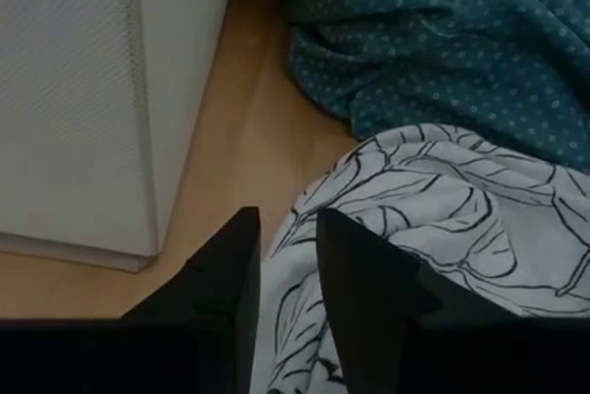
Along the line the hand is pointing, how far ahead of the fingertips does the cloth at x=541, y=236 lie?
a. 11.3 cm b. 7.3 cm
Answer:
b
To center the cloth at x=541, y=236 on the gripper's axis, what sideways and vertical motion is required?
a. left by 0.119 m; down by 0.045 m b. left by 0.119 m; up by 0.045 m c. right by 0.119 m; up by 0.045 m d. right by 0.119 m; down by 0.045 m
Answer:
d
